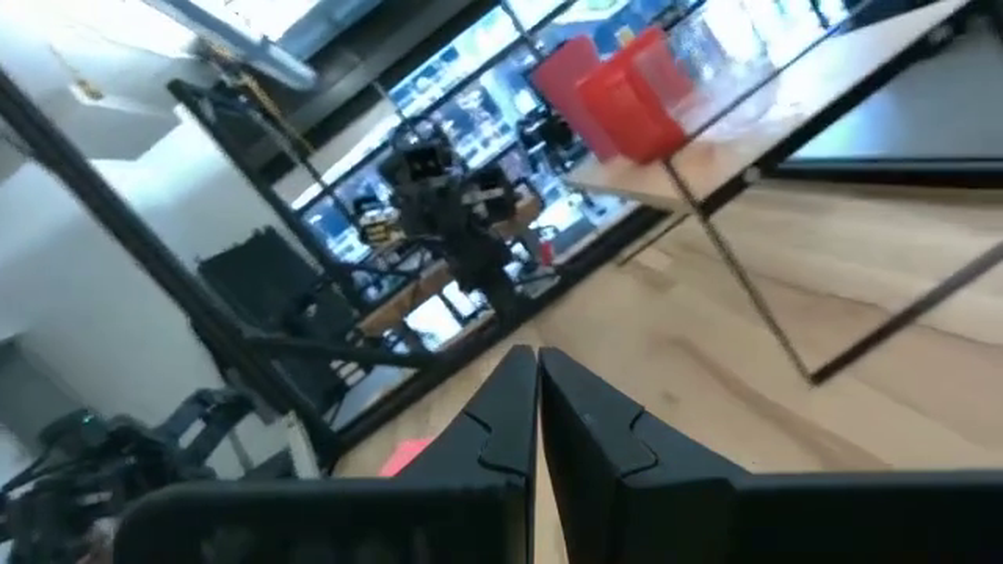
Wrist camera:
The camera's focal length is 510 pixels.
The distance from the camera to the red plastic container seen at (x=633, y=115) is 415mm.
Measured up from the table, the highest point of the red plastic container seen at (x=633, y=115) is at 232mm.
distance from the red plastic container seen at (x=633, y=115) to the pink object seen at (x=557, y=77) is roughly 174mm
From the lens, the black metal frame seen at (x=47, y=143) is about 635mm away.
